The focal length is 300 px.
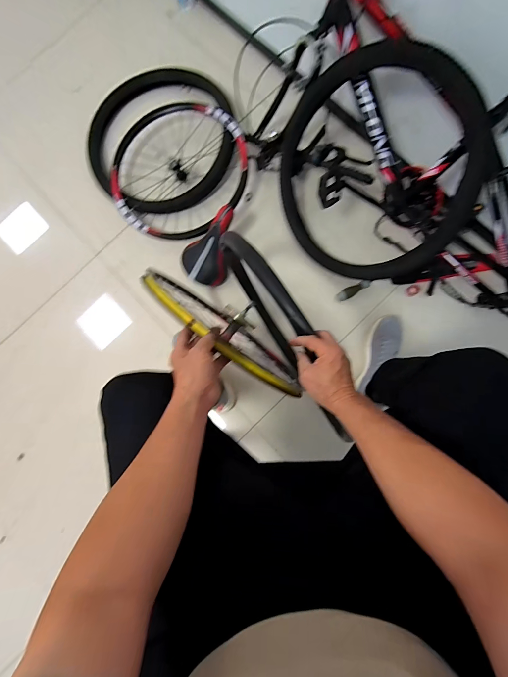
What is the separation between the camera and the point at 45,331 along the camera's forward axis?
106.8cm

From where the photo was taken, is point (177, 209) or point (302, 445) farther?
point (177, 209)

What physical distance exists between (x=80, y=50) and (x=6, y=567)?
5.893 feet

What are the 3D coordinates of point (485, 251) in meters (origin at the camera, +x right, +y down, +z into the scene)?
(0.644, -0.241, 0.807)

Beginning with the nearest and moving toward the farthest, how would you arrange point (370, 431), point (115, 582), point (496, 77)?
point (115, 582), point (370, 431), point (496, 77)

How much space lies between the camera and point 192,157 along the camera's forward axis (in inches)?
39.93

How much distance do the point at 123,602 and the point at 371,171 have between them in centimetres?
96.8

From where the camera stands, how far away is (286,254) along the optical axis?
3.359 feet

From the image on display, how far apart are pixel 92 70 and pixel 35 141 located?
1.165 feet

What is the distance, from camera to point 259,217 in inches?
40.05

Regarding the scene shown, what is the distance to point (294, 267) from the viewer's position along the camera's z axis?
1026 millimetres

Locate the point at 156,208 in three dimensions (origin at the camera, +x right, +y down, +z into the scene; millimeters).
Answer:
(-319, -433, 1021)

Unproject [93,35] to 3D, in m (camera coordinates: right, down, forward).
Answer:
(-0.576, -1.098, 1.124)

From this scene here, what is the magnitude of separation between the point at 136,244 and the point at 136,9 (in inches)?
35.16

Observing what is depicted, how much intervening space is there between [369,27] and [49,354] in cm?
125.9

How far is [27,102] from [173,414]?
1444 mm

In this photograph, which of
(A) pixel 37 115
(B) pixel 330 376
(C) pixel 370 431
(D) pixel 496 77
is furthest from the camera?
(A) pixel 37 115

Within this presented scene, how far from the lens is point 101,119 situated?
1.05m

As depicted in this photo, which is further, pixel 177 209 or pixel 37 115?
pixel 37 115

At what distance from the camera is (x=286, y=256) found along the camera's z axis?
102.5cm

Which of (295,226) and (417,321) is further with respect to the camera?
(295,226)

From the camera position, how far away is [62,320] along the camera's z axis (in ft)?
3.46

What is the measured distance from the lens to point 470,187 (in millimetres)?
643
